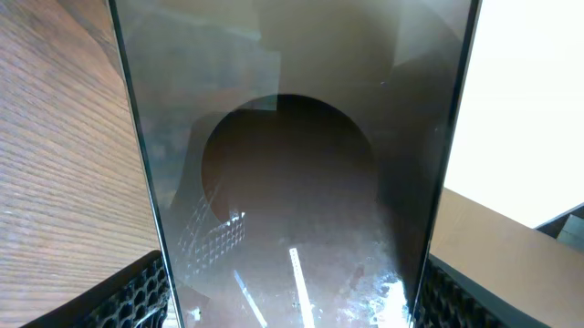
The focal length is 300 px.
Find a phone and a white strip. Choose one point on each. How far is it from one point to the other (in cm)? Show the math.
Phone: pixel (295, 94), depth ≈ 6.7 cm
White strip: pixel (303, 294), depth ≈ 8.9 cm
Difference in the image plane ≈ 5.5 cm
Depth difference = 8.9 - 6.7 = 2.2 cm
Distance = √(difference in the image plane² + depth difference²) = √(5.5² + 2.2²) = 5.9 cm
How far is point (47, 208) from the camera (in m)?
0.165
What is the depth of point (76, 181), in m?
0.171
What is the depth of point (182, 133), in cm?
7.2
